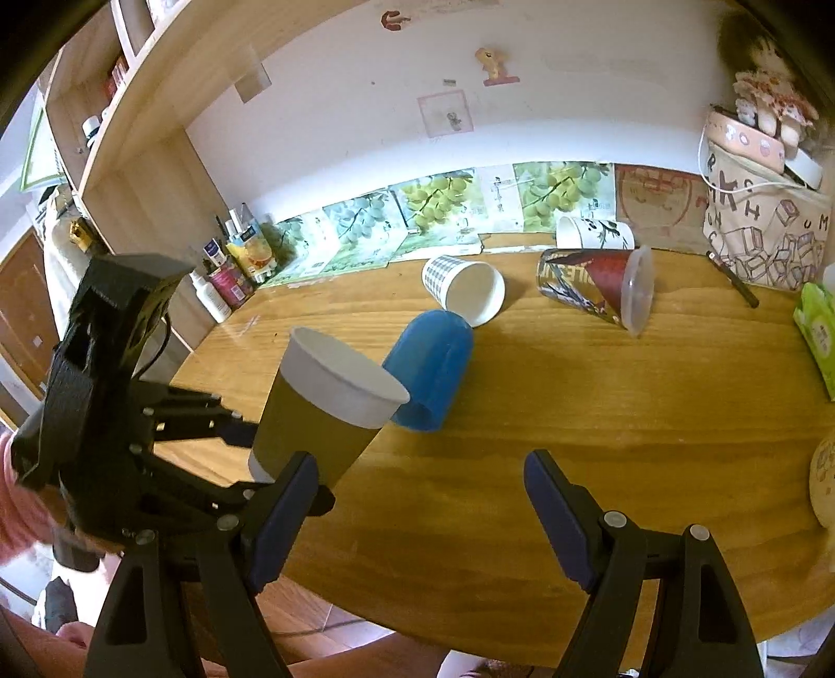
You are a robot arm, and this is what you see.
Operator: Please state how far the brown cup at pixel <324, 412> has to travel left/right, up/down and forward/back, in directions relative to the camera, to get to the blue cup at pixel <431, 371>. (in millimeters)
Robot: right: 49 millimetres, up: 17 millimetres, forward: 116 millimetres
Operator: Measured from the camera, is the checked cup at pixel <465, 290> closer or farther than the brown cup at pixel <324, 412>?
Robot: farther
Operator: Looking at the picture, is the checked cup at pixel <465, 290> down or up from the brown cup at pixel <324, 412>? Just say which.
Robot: up
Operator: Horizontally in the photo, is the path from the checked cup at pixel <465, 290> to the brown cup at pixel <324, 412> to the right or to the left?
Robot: left
